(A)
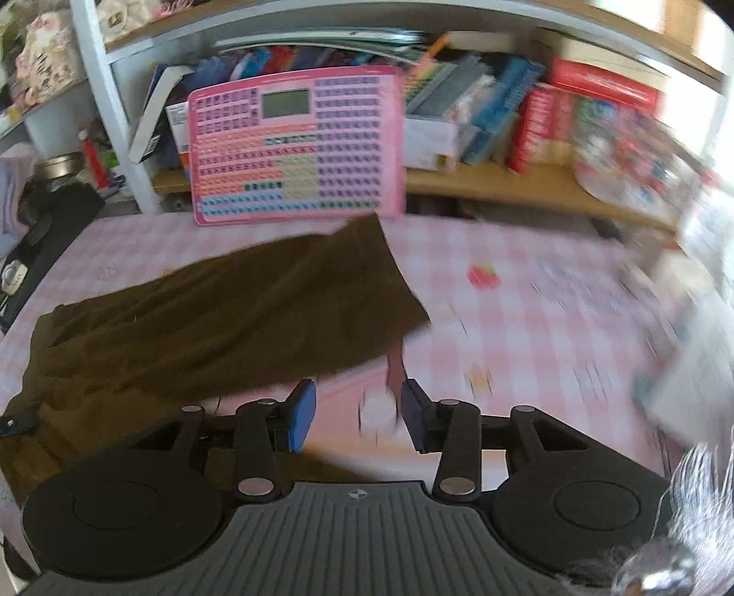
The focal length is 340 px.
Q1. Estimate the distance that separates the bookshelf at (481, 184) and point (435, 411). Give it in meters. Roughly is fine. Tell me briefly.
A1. Approximately 0.42 metres.

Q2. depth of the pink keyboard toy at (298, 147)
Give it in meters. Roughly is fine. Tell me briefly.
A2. Depth: 0.42 metres.

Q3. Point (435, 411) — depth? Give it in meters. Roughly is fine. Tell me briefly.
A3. The camera is 0.09 metres from point (435, 411).

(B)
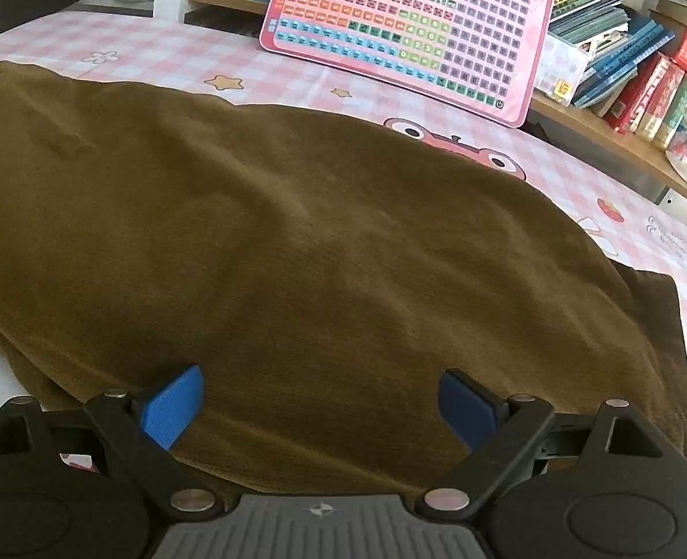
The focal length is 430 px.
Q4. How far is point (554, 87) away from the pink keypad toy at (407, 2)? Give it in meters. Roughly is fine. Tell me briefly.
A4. Best guess: 0.22 metres.

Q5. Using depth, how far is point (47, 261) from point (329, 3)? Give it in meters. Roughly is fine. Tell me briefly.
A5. About 0.40 metres.

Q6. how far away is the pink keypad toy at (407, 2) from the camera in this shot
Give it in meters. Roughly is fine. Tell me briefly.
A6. About 0.39 metres from the camera.

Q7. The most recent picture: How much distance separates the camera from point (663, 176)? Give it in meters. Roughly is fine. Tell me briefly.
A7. About 0.47 metres.

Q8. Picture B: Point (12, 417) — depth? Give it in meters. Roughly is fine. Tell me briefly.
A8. Its depth is about 0.07 metres.

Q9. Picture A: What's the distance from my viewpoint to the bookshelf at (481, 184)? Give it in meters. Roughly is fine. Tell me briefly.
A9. I'd estimate 0.44 metres.

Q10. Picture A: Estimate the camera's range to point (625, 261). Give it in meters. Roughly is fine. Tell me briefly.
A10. 0.38 metres or so.

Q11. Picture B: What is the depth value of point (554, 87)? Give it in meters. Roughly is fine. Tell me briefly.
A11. Approximately 0.46 metres.

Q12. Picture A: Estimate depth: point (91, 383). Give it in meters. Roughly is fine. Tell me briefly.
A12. About 0.26 metres.

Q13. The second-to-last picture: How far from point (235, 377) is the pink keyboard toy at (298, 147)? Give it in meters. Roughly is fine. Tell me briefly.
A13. It comes to 0.30 metres.

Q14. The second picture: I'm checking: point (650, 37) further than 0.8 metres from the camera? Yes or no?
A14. no

